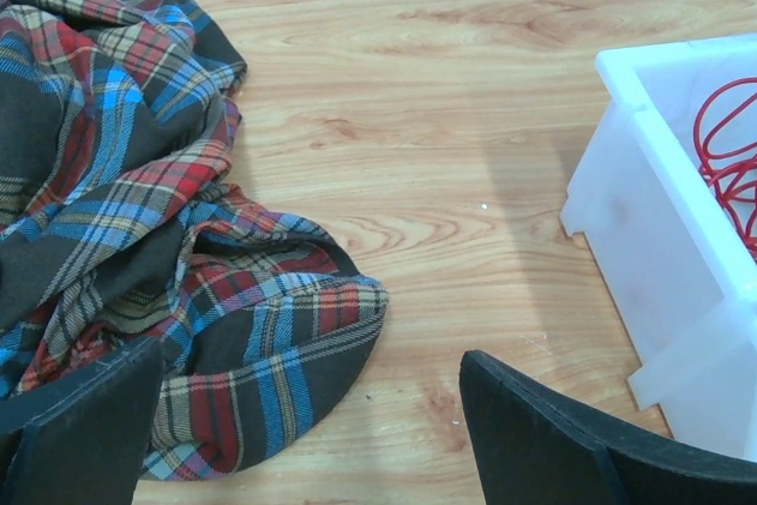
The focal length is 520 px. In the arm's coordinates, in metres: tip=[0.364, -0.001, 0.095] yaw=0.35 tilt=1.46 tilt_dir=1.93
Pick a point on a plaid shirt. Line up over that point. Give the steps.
Plaid shirt: pixel (37, 205)
Where the gripper would land: (330, 445)
Offset right in the picture ≈ -0.121 m
Offset up in the picture ≈ 0.085 m
Picture right, in the arm's axes = (cos(yaw), sin(yaw)) = (cos(0.35), sin(0.35)) = (0.939, 0.343)
Picture up, in the arm's axes = (-sin(yaw), cos(yaw)) = (-0.343, 0.939)
Move = offset right · picture right + offset up · picture up = -0.121 · (0.939, 0.343) + 0.085 · (-0.343, 0.939) = (-0.143, 0.038) m
New position = tip + move = (0.364, -0.001) + (-0.143, 0.038) = (0.221, 0.037) m
Distance to move = √((-0.143)² + 0.038²) = 0.148 m
Lined up before moving (within 0.02 m)? 0.148 ≥ 0.02, so no
